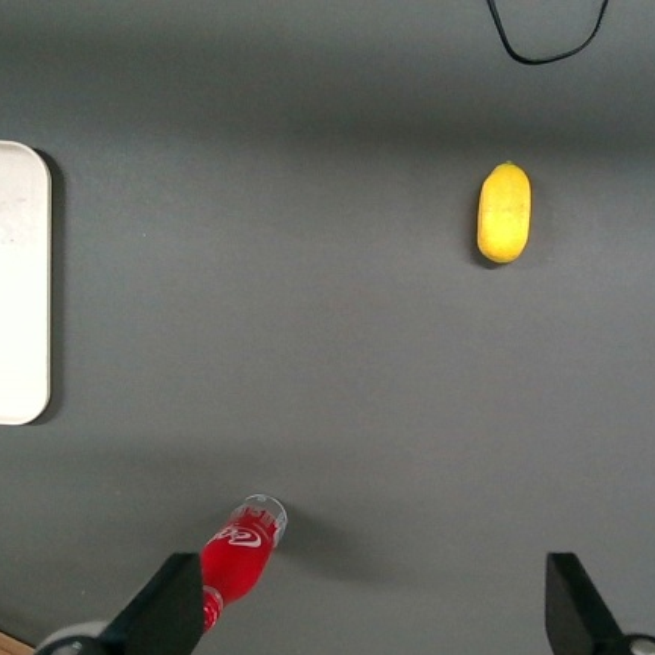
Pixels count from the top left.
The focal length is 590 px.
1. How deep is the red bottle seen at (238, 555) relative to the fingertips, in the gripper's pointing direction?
about 302 mm
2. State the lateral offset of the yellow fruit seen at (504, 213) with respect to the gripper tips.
96 mm right
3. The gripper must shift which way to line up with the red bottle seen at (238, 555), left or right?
left
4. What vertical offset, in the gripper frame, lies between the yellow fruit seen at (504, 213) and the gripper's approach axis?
140 mm up
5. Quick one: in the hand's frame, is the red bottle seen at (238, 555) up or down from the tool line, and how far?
142 mm down
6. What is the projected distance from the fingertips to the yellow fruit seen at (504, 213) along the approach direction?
about 384 mm
